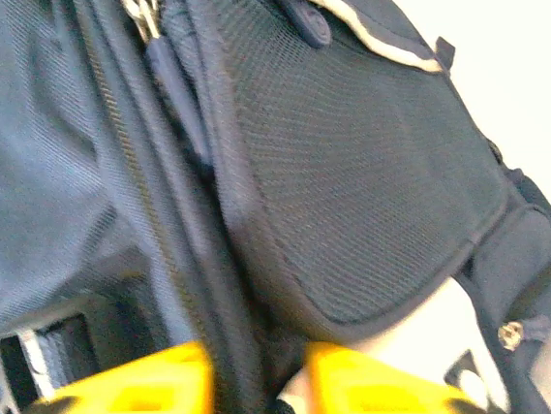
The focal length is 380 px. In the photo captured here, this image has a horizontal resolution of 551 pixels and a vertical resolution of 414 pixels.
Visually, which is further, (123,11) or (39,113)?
(39,113)

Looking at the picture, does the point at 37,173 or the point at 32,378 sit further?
the point at 37,173

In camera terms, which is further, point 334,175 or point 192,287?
point 334,175

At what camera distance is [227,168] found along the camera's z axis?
3.21 inches

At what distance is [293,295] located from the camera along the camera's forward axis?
0.084 m

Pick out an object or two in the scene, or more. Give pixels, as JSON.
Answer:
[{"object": "mesh-textured panel", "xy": [361, 190]}]

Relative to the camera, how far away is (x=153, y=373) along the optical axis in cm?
7.1

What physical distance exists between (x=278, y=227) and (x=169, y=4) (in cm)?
5.7

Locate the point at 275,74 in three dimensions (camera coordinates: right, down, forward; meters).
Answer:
(0.000, -0.037, 0.107)

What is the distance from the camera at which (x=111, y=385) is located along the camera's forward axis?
67mm

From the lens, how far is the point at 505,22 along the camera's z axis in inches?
16.73

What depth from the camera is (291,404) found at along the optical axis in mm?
79

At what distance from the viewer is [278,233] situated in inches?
3.38

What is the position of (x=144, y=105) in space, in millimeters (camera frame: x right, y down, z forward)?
(-28, -22, 82)

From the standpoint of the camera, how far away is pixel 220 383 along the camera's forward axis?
0.243ft

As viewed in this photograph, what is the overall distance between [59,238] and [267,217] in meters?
0.065

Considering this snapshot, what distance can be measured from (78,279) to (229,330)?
0.173 feet
